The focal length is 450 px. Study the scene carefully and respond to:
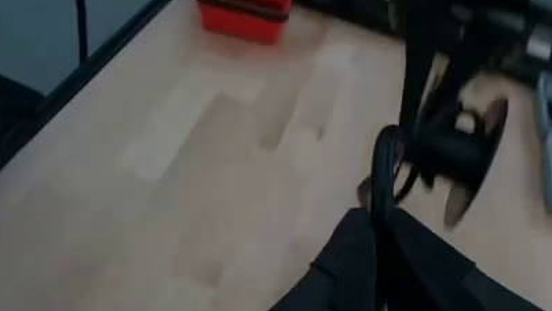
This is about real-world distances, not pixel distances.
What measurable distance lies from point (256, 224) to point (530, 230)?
28.3 centimetres

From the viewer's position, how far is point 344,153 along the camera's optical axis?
1.529 ft

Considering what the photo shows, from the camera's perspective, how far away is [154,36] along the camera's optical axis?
0.54 metres

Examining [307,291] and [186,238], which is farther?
[186,238]

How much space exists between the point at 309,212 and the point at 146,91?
0.21 metres

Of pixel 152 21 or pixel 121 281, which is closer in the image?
pixel 121 281

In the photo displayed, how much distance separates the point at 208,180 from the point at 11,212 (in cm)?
15.0

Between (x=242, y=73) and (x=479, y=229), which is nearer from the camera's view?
(x=479, y=229)

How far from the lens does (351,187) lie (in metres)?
0.44

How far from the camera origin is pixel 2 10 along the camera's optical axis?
1658 mm

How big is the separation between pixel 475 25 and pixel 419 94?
4.2 cm

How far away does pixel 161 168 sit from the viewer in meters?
0.42

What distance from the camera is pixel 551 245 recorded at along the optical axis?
426mm

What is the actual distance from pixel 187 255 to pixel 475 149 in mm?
251

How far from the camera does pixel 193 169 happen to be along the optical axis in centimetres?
42.4

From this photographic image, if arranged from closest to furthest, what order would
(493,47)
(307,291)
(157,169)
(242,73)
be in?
(307,291), (493,47), (157,169), (242,73)

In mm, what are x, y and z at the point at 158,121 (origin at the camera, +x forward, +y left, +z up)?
(457, 112, 33)

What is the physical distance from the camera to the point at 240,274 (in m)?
0.36

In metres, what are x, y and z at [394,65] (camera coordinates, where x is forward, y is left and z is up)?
(0.585, -0.159, 0.121)

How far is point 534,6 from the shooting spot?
0.20 m

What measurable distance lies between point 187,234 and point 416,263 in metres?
0.33

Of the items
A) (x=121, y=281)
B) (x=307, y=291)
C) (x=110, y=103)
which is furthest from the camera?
(x=110, y=103)

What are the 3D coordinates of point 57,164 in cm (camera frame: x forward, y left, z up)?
(40.7, 18.4, -0.8)
